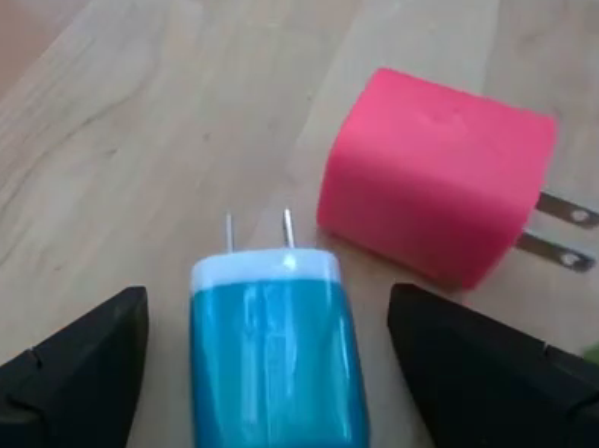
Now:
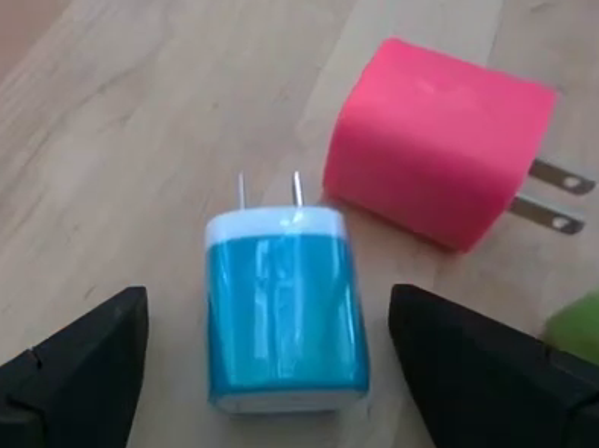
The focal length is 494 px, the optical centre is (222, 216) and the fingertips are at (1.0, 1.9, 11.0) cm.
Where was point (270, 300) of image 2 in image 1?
[260, 354]
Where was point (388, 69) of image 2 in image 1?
[381, 99]
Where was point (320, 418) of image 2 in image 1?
out of view
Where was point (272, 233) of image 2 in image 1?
[261, 278]
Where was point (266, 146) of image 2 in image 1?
[257, 181]
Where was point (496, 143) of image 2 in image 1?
[498, 177]
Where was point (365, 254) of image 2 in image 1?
[362, 296]
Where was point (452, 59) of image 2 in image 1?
[446, 89]
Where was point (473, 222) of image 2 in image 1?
[477, 259]
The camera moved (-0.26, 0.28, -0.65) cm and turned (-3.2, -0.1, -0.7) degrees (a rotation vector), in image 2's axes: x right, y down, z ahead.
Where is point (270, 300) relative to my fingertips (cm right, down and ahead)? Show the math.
Match in image 1: (260, 354)
Lens distortion: small
Corrected for the turn = (260, 354) rotated by (3.2, 0.1, 0.7) degrees = (259, 325)
Parallax in y = 325 - 300 = 25 px
Pixels from centre = 325 - 216 = 109 px
Depth = (focal length * move down - pixels from centre * move ahead) / parallax = (494 * 0.28 - 109 * (-0.65)) / 25 = (138.32 - (-70.85)) / 25 = 209.17 / 25 = 8.4 cm
Right of the camera = (x - centre x) * depth / focal length = (270 - 222) * 8.4 / 494 = 0.8 cm
Down from the camera = (y - centre y) * depth / focal length = (300 - 216) * 8.4 / 494 = 1.4 cm
Offset = (right, down, depth) - fingertips = (0.8, 1.4, 8.4) - (1.0, 1.9, 11.0) = (-0.2, -0.5, -2.6) cm
Between the fingers? maybe
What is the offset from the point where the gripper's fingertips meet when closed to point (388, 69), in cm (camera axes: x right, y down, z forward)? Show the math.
Match in image 1: (381, 99)
Lens distortion: small
Corrected for the turn = (381, 99) rotated by (3.2, 0.1, 0.7) degrees = (386, 71)
Parallax in x = 386 - 388 = -2 px, too small to triangulate
Depth by eye: about 10.8 cm
Right of the camera = (x - centre x) * depth / focal length = (388 - 222) * 10.8 / 494 = 3.6 cm
Down from the camera = (y - centre y) * depth / focal length = (69 - 216) * 10.8 / 494 = -3.2 cm
Offset = (right, down, depth) - fingertips = (3.6, -3.2, 10.8) - (1.0, 1.9, 11.0) = (2.6, -5.1, -0.2) cm
Between the fingers? no
